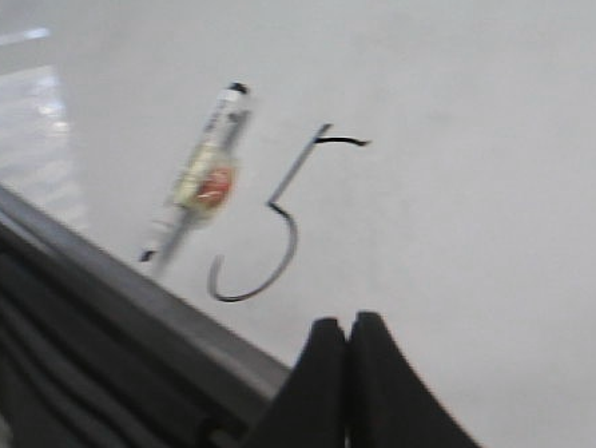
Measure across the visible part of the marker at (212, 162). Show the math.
Real size ~ 12.1 cm
Endpoints: (168, 250), (248, 95)
Size in the image = sqrt((248 - 168)**2 + (250 - 95)**2) = 174 px
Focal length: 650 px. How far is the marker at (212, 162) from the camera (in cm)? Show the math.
Depth = focal length * real size / size in the image = 650 * 12.1 / 174 = 45.2 cm
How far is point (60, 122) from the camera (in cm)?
58.5
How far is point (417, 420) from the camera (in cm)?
7.9
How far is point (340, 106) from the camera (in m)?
0.417
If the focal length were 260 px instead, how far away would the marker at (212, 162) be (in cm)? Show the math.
Depth = focal length * real size / size in the image = 260 * 12.1 / 174 = 18.1 cm
